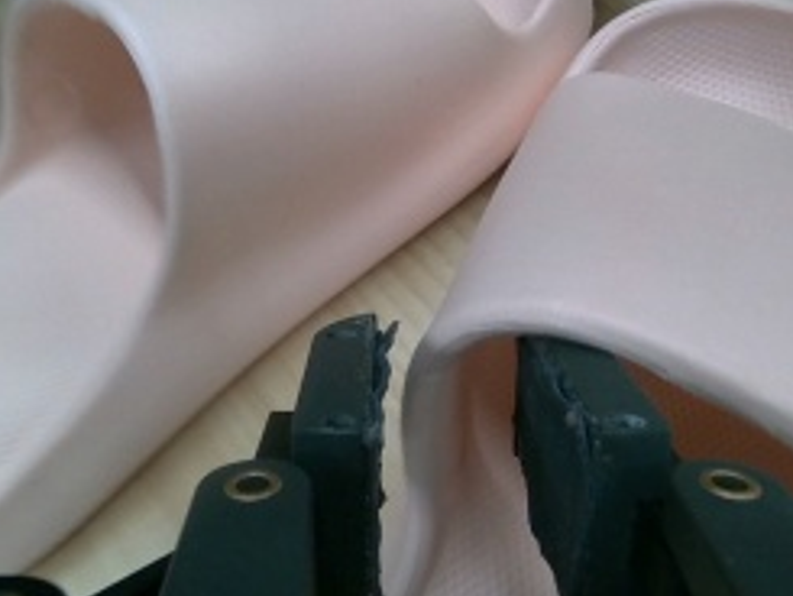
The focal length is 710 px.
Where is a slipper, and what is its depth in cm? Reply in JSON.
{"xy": [267, 98], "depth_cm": 14.2}
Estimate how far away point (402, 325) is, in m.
0.186
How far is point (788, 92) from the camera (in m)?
0.160
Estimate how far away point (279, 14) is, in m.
0.143
